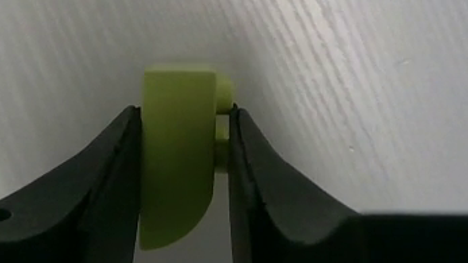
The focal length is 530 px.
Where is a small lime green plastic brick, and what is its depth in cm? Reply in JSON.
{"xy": [184, 95], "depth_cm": 13.5}
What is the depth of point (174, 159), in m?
0.14
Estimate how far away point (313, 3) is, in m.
0.16
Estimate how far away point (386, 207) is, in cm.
16.4
